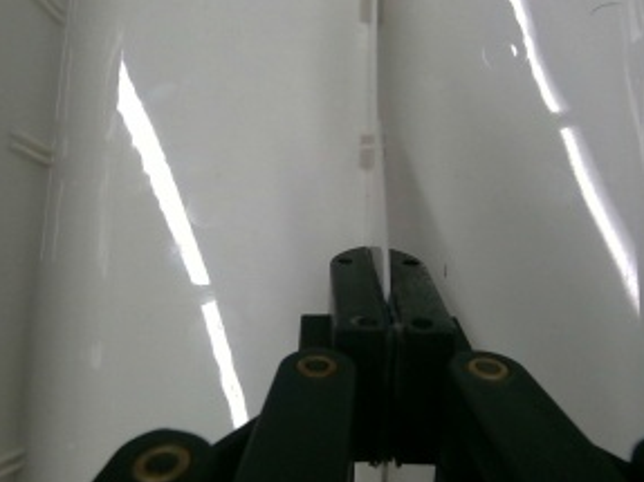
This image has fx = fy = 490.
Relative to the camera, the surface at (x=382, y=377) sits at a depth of 8 cm.
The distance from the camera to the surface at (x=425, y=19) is 18 cm.
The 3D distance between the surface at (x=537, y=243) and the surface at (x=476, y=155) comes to 4 cm.
